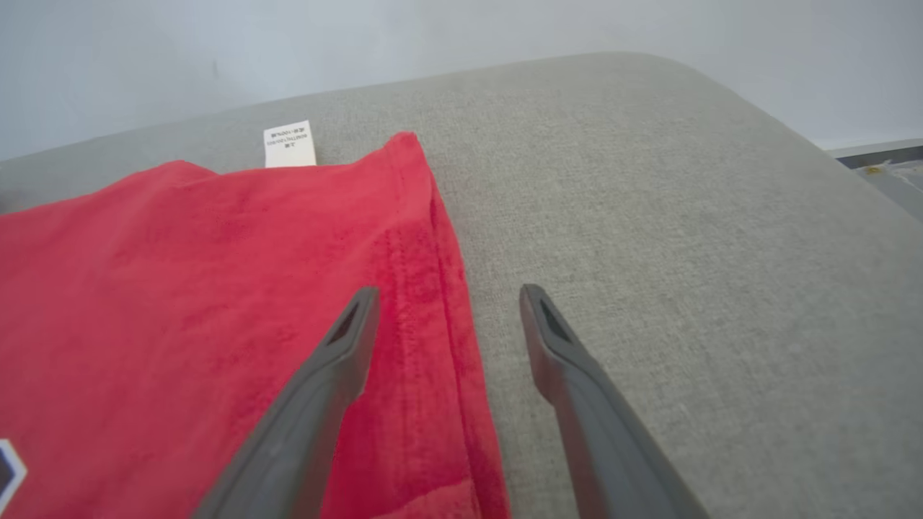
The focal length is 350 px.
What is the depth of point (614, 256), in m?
0.145
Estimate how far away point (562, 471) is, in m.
0.099
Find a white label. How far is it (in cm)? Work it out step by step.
Location: (290, 144)
Edge pixels: (264, 146), (313, 142)
Apparent size = √((313 − 264)² + (146 − 142)²) = 49 px
Real size ≈ 2.7 cm
Depth = focal length × real size / apparent size = 350 × 2.7 / 49 = 19.3 cm
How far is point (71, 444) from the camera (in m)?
0.102
